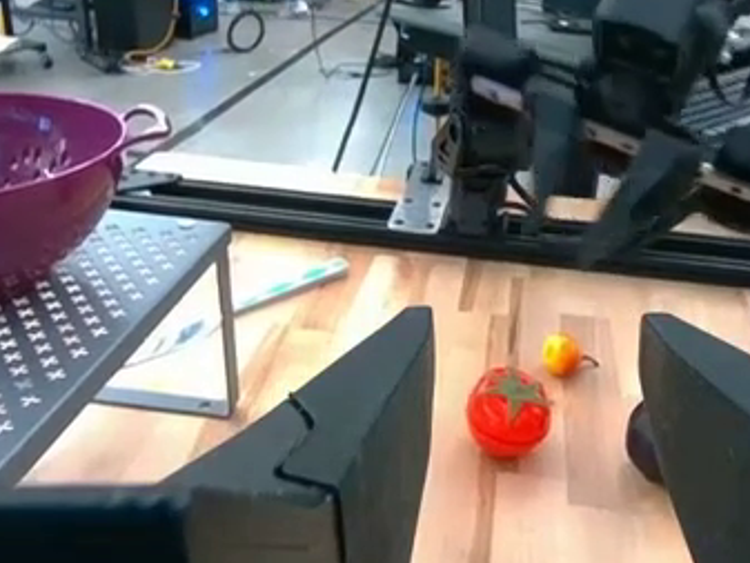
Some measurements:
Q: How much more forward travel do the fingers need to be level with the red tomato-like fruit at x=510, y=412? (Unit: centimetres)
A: Something like 27.4 cm.
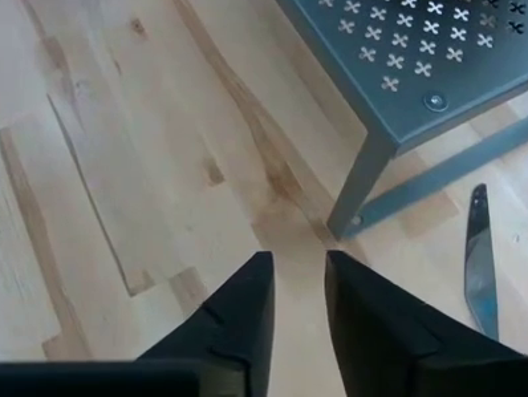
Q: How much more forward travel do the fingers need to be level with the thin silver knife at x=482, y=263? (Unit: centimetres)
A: Something like 15.3 cm.
